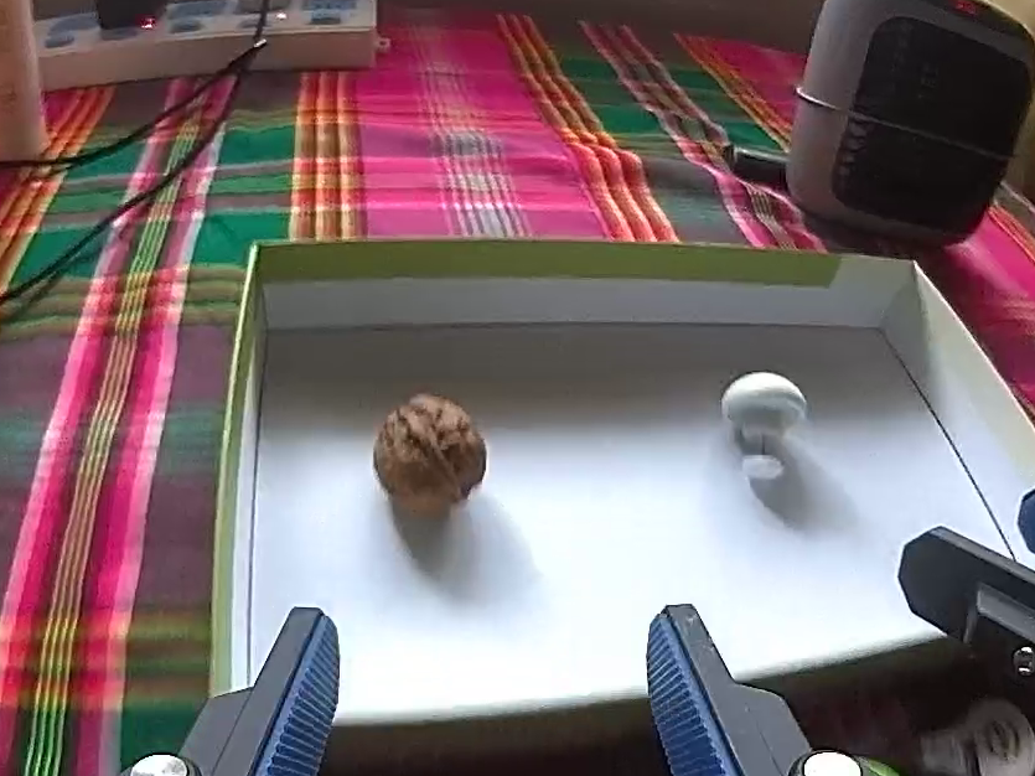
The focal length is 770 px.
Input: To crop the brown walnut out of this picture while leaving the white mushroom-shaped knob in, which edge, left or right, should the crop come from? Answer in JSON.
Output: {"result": "left"}
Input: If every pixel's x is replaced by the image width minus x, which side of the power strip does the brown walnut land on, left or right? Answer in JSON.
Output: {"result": "left"}
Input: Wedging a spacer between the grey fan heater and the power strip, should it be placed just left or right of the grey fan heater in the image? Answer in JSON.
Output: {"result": "left"}
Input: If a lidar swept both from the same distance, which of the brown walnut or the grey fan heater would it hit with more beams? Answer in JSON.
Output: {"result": "the grey fan heater"}
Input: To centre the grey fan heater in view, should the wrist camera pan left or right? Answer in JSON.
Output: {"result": "right"}
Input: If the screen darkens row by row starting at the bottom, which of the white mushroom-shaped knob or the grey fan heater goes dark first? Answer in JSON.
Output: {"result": "the white mushroom-shaped knob"}
